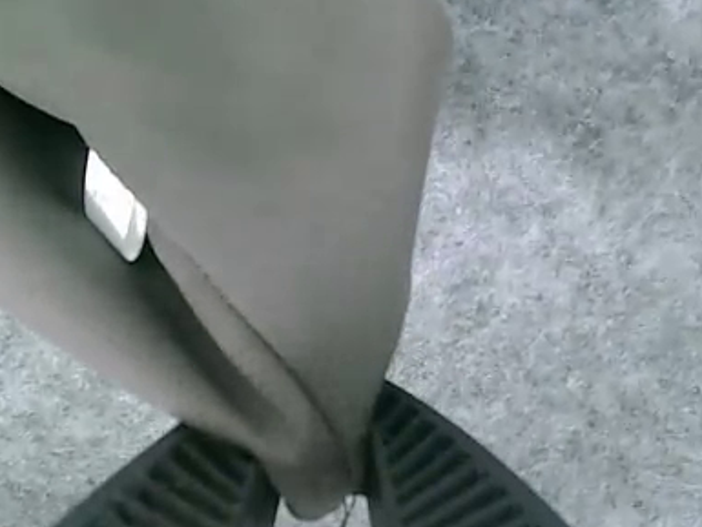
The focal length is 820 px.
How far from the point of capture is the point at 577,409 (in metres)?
0.246

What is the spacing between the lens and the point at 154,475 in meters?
0.104

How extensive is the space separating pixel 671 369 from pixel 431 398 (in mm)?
72

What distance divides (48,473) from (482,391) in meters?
0.134

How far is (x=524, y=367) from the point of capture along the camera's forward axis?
24.1cm

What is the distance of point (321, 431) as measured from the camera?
12.1 cm

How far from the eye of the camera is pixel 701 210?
0.221 metres

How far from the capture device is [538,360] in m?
0.240

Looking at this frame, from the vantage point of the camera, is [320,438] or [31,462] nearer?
[320,438]

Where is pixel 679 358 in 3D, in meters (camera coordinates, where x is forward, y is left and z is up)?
(0.239, -0.097, -0.028)

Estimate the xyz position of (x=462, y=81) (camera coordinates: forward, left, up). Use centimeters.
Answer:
(20.9, -2.9, 4.7)

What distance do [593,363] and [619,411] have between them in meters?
0.019

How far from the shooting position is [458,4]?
202 millimetres

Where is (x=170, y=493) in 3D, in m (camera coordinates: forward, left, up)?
(0.101, 0.022, -0.028)

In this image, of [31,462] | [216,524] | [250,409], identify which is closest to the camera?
[216,524]

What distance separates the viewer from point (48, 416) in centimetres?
24.9

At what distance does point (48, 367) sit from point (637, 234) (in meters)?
0.172

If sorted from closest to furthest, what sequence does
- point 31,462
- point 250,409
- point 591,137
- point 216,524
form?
point 216,524, point 250,409, point 591,137, point 31,462

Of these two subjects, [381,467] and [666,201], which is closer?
[381,467]

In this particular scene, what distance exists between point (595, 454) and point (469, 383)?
47 millimetres

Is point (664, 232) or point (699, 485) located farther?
point (699, 485)

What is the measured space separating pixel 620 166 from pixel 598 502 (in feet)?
0.360

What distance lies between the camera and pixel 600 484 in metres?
0.256
